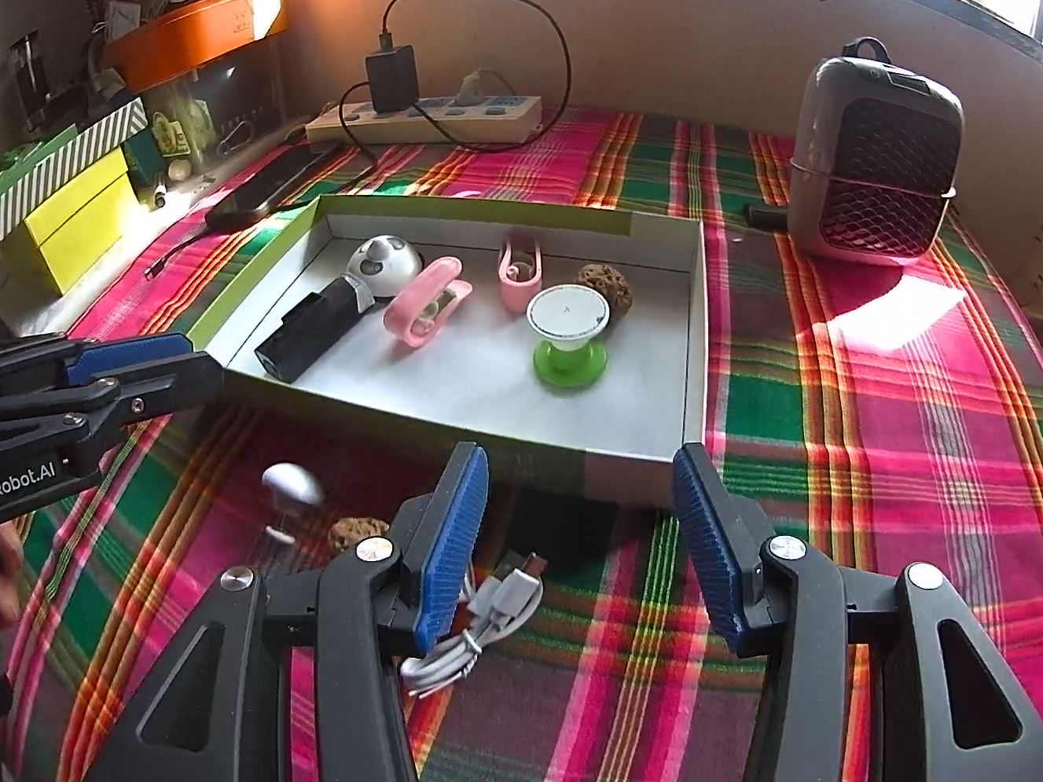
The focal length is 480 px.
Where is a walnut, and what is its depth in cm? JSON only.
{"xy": [607, 280], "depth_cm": 22.7}
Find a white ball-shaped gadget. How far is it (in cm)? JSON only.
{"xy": [383, 266], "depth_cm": 24.7}
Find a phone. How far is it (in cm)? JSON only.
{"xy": [266, 191], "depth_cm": 34.5}
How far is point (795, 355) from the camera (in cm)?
22.6
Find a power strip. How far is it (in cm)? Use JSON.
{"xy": [510, 116], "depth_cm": 40.6}
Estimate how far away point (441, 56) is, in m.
0.488
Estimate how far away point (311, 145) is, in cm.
42.8
